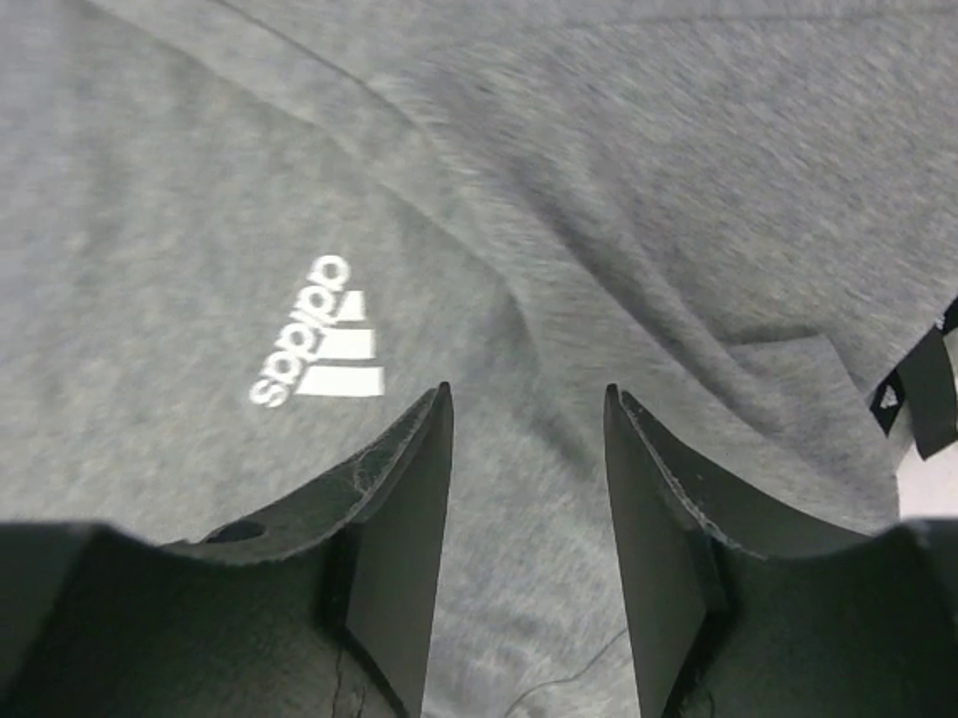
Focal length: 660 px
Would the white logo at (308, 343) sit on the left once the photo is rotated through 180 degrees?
no
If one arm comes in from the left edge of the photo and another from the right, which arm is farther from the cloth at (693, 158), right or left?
left
